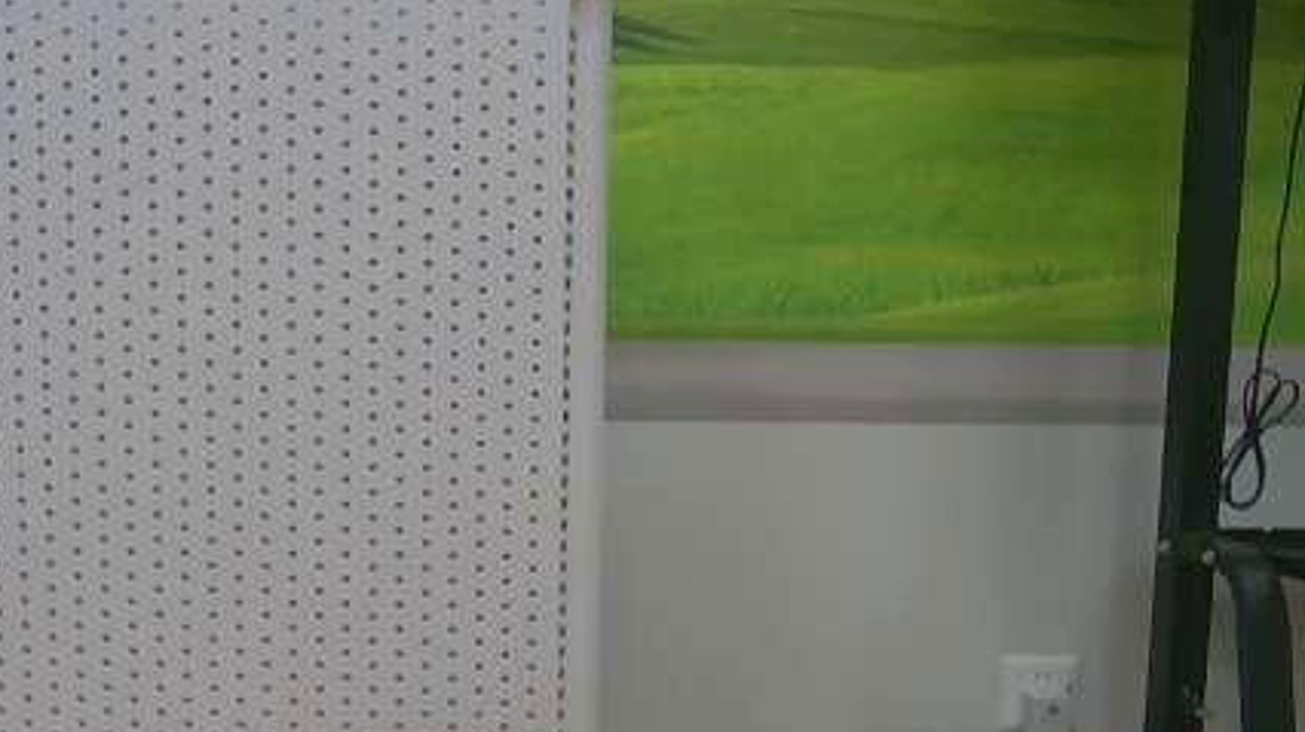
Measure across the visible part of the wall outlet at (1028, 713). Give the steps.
True size ≈ 7.9 cm
Edges: (1000, 713), (1076, 713)
Size in the image = 1076 − 1000 = 76 px
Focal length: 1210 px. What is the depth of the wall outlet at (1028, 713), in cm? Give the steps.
Depth = focal length × true size ÷ size in the image = 1210 × 7.9 ÷ 76 = 125.8 cm
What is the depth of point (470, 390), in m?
0.759
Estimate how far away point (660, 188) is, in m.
1.260
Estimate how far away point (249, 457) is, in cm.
76.0
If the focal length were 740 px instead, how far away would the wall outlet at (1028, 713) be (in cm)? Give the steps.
Depth = focal length × true size ÷ size in the image = 740 × 7.9 ÷ 76 = 76.9 cm
